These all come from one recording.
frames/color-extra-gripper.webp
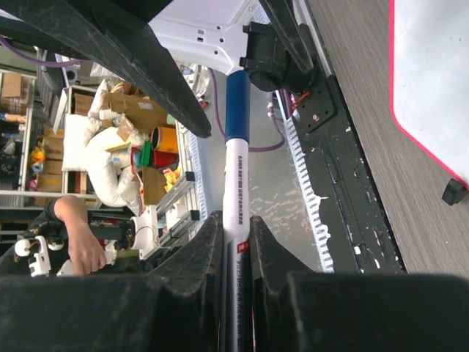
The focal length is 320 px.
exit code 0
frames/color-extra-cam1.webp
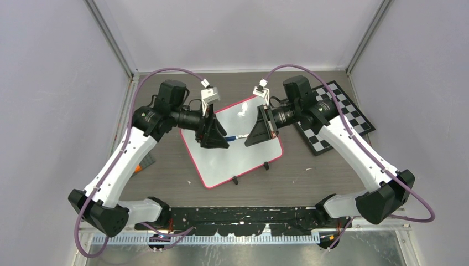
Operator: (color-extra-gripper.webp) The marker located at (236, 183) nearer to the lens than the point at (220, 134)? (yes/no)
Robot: Yes.
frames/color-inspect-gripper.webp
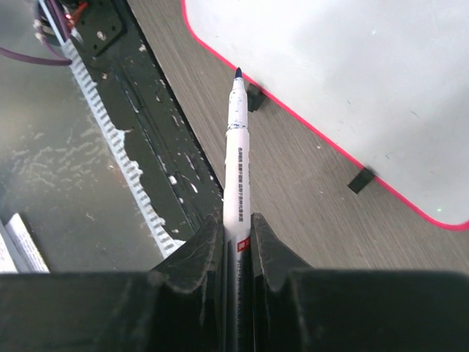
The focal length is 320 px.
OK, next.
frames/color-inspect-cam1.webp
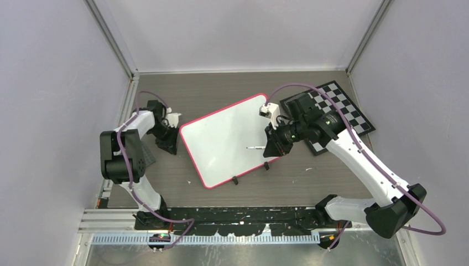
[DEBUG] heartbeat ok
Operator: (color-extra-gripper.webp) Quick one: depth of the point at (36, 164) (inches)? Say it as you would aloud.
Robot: One hundred twenty-nine inches.
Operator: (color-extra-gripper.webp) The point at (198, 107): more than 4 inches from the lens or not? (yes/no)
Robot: Yes.
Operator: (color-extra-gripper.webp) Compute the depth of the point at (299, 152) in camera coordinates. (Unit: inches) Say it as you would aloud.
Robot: Twenty-two inches.
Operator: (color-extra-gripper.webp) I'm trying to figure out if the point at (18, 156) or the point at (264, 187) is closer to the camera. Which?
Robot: The point at (264, 187).
